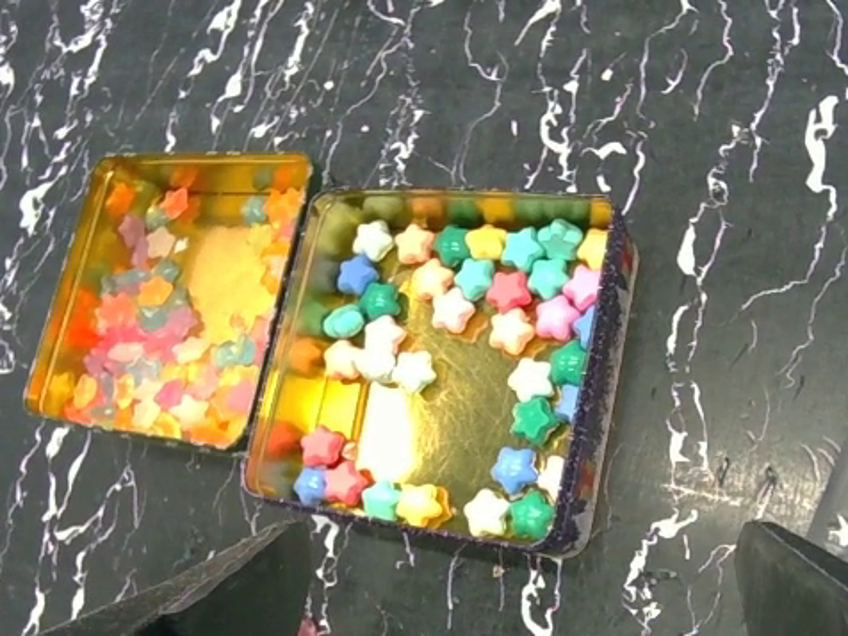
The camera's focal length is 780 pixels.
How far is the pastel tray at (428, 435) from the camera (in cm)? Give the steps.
True size ≈ 18.1 cm
Edge pixels: (278, 323), (614, 384)
Size in the image = √((614 − 278)² + (384 − 323)²) = 341 px
Depth = focal length × true size / size in the image = 780 × 18.1 / 341 = 41.4 cm
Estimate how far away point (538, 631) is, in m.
0.38
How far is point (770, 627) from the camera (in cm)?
12.8
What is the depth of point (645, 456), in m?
0.38
